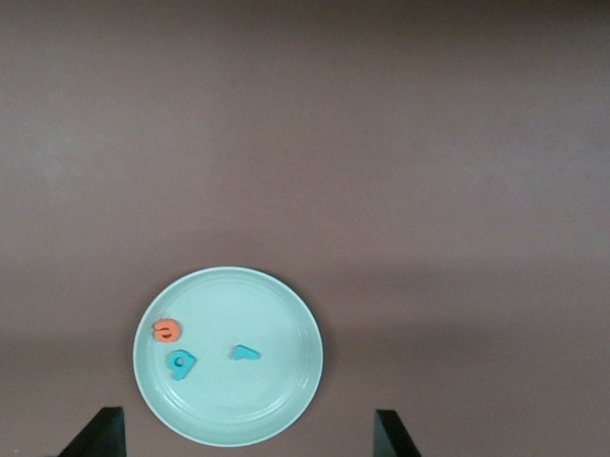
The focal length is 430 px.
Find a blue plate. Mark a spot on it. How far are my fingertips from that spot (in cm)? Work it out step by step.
Where the fingertips would meet: at (253, 419), depth: about 16.4 cm
Blue plate: at (230, 383), depth: about 47.1 cm
Ahead = object depth - fingertip depth = 47.1 - 16.4 = 30.7 cm
Right of the fingertips: about -4.5 cm
Down from the fingertips: about 7.2 cm
Straight-line distance = sqrt(ahead^2 + right^2 + down^2) = sqrt(30.7^2 + (-4.5)^2 + 7.2^2) = 31.9 cm
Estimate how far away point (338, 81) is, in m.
0.44
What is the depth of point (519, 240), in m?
0.47
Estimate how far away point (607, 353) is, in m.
0.49
